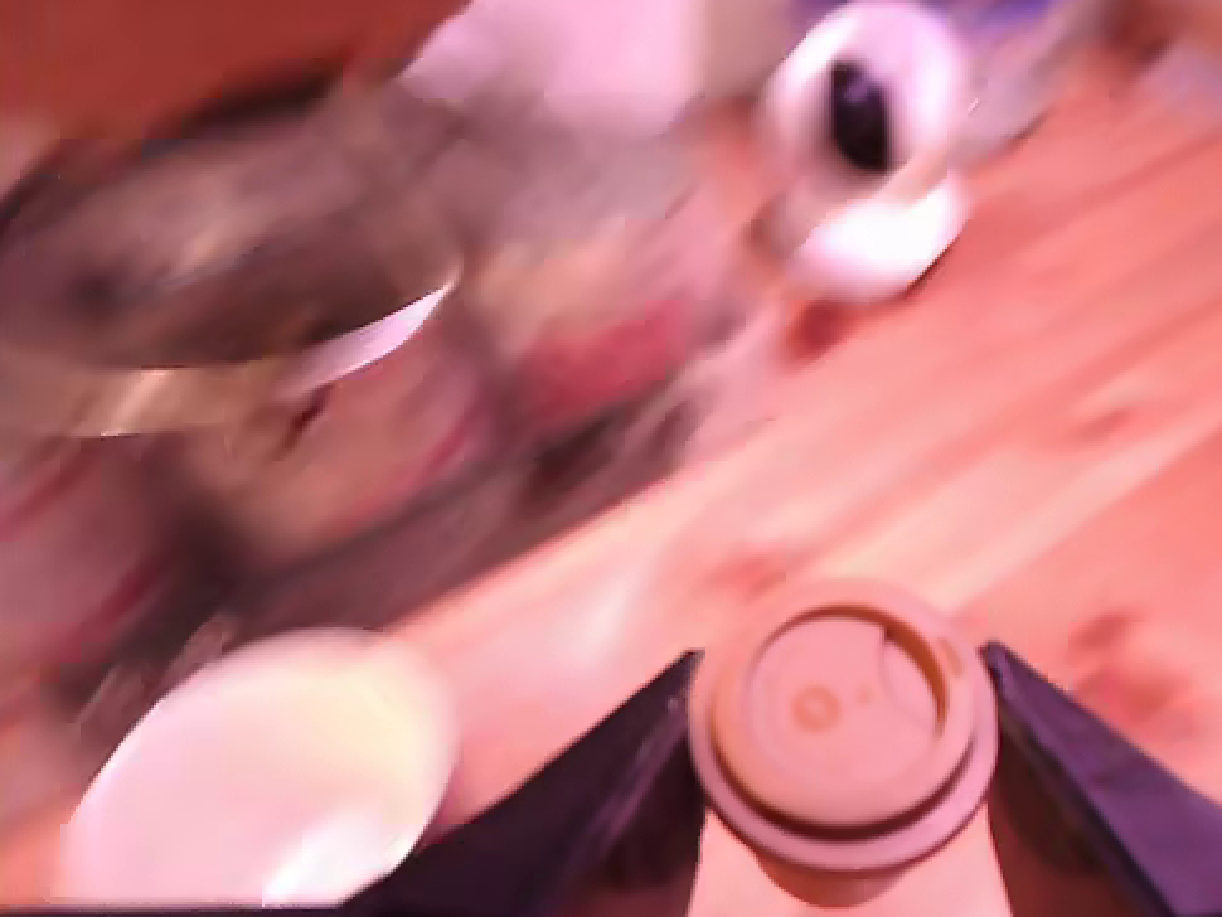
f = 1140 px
Measured from the camera, the tan coffee capsule is 106 mm away.
To fit around the tan coffee capsule, the fingers should spread 28 mm.
